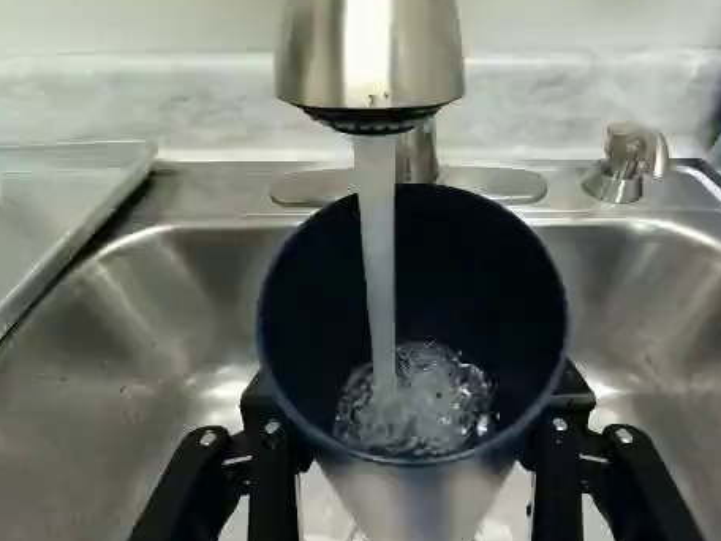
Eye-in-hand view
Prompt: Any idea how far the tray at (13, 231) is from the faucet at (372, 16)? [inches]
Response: 14.8 in

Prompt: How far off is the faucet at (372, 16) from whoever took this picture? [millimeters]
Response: 86 mm

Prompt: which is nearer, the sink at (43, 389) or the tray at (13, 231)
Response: the sink

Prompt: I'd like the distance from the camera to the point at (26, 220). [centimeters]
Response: 34.3 cm

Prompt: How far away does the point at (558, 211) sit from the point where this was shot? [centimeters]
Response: 28.9 cm

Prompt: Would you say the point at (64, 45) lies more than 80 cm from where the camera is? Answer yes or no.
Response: no

